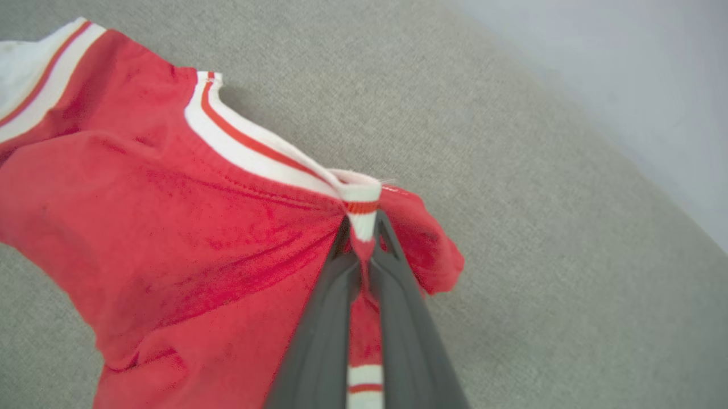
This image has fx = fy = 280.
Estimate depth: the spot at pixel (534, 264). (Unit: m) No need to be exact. Its depth is about 0.20 meters.
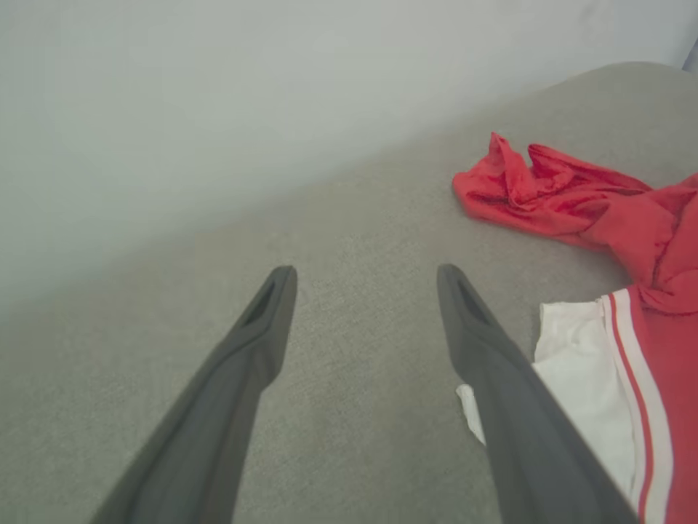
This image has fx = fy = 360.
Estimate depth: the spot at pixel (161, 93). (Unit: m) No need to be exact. Its depth is about 0.41 meters.
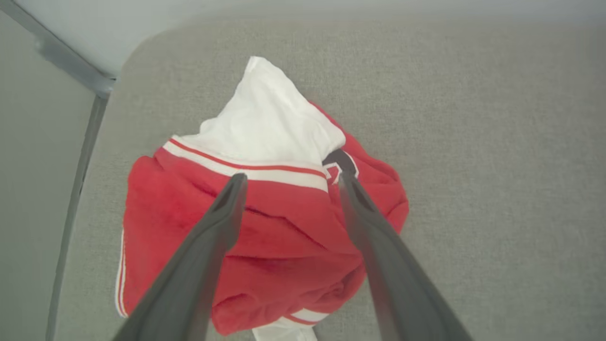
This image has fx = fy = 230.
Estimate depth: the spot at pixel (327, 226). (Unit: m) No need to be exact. Its depth is about 0.14 meters.
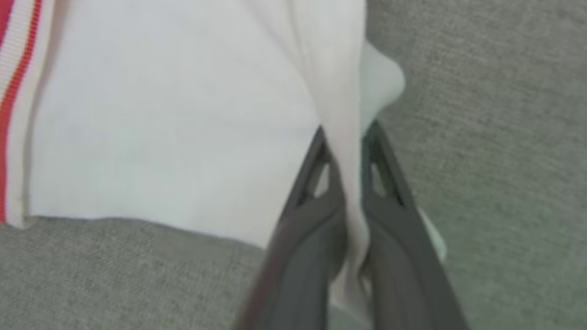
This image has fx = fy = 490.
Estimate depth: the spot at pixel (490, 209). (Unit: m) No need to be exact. Its depth is about 0.13 meters.
